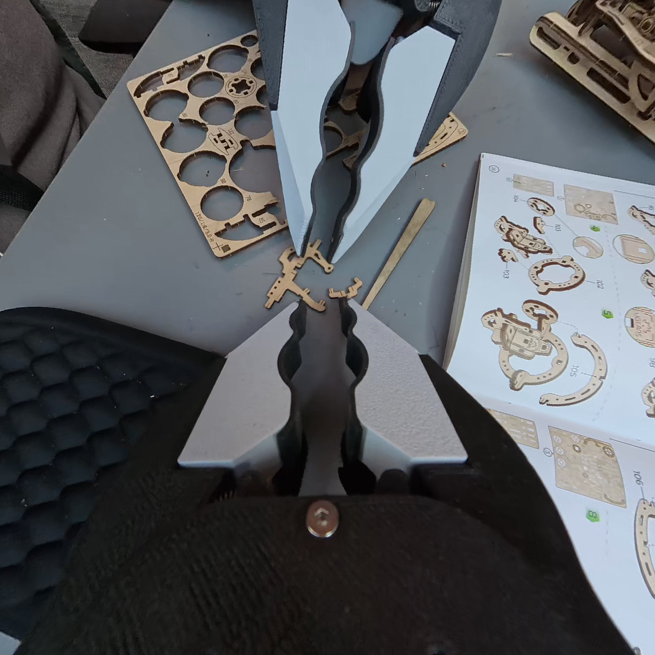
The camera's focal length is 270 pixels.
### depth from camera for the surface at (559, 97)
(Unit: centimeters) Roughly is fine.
Roughly 19 cm.

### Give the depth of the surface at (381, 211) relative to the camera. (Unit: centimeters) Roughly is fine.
Estimated at 17 cm.

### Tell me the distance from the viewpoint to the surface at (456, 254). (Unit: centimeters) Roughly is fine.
16 cm from the camera.

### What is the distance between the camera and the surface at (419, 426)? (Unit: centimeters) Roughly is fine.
The camera is 7 cm from the surface at (419, 426).

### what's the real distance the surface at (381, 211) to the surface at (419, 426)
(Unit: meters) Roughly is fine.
Around 0.14 m, point to point.

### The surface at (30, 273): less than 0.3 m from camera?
yes

